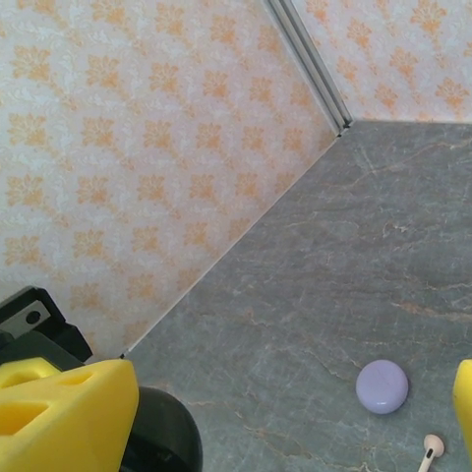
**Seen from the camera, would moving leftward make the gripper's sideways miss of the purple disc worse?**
Yes.

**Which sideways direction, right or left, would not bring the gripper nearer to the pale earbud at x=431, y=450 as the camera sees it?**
Left.

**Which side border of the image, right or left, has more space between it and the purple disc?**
Left.

